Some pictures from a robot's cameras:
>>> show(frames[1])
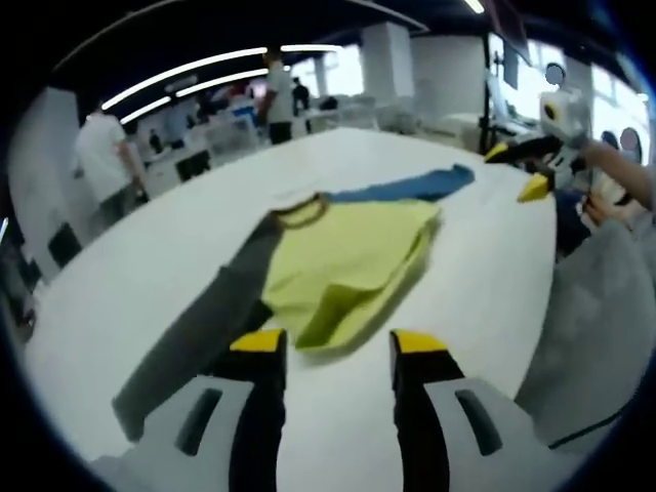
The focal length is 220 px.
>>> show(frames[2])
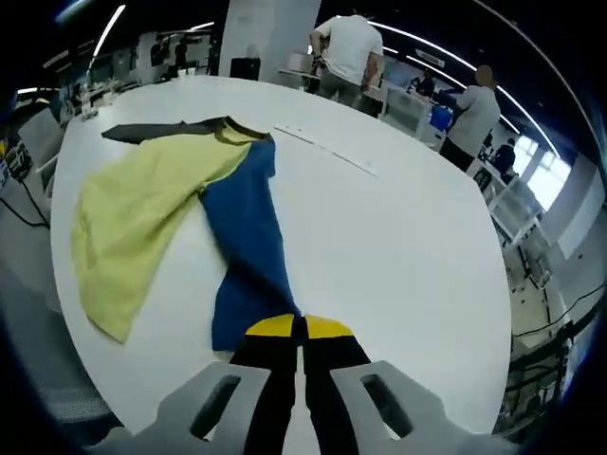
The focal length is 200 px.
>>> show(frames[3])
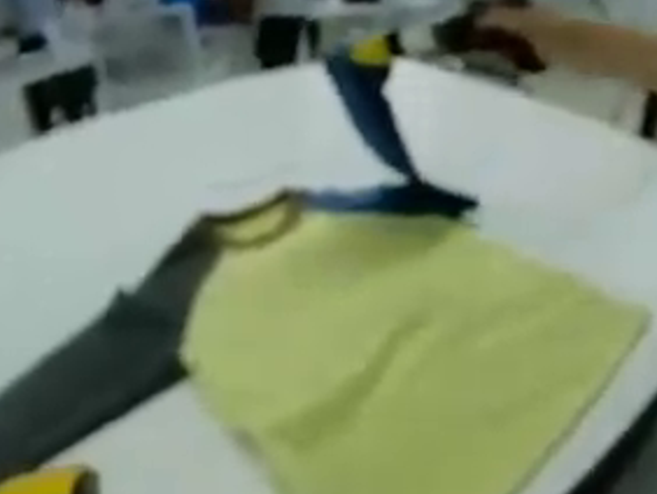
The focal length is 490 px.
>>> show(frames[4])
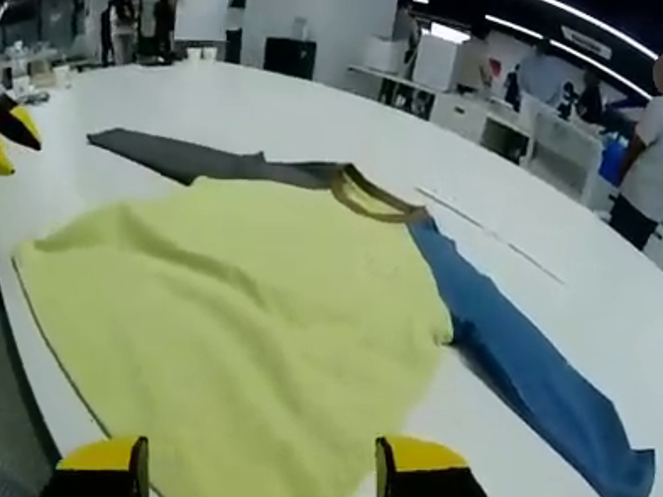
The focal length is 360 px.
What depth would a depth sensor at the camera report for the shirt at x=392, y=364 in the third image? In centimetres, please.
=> 39.2
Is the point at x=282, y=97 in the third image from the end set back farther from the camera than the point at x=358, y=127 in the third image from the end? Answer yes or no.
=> Yes.
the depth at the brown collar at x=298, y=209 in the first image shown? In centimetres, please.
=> 43.0
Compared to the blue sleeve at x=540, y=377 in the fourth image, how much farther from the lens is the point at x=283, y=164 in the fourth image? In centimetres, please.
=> 24.3
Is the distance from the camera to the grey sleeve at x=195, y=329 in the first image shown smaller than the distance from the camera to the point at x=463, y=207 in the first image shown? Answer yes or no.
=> Yes.
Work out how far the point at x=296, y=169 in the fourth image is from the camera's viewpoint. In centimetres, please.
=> 51.5
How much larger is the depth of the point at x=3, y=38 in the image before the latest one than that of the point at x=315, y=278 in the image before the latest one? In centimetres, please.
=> 327.2
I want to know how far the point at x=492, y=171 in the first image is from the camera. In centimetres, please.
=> 56.0
